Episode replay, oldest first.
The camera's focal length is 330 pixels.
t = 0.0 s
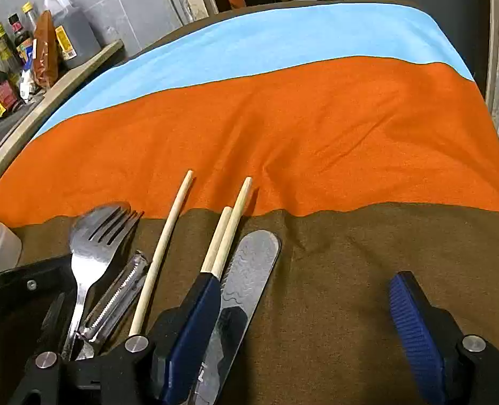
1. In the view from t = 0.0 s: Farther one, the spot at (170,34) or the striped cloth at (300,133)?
The spot at (170,34).
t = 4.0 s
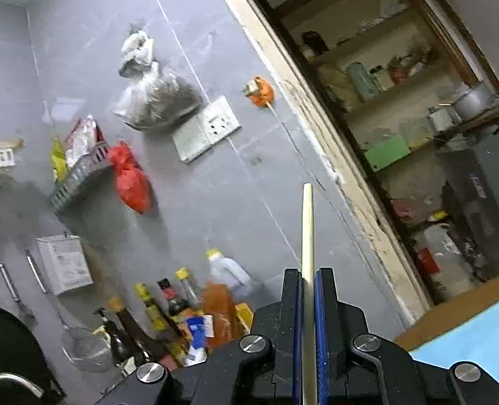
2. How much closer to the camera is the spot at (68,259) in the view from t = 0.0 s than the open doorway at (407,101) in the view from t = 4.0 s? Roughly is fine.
161 centimetres.
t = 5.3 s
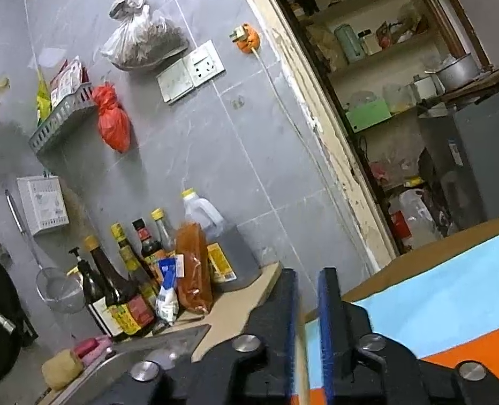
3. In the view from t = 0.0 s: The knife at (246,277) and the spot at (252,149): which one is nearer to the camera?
The knife at (246,277).
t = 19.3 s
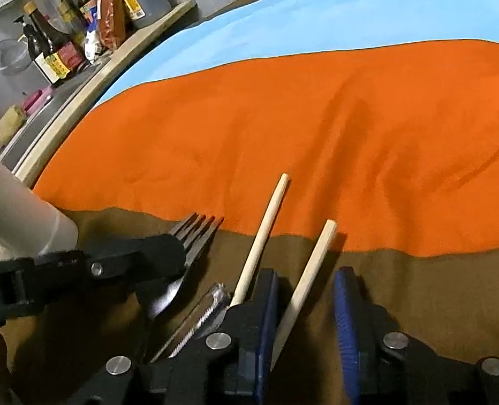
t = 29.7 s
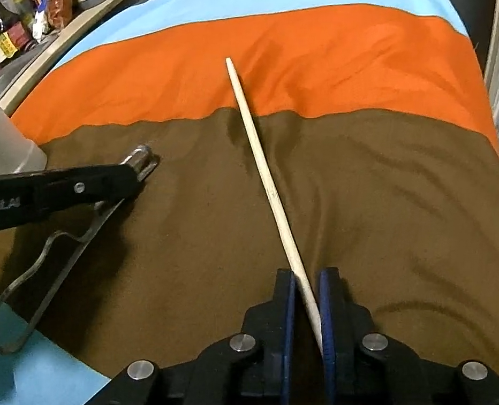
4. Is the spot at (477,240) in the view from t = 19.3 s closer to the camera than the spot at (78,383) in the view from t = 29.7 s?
Yes.
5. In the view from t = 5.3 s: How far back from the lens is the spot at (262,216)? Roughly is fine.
78 centimetres.
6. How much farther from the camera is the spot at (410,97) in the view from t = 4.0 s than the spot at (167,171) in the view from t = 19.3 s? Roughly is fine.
155 centimetres.
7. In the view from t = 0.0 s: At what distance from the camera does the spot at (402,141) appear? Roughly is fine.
17 centimetres.
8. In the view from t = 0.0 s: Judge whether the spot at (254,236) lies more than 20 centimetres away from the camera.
No.
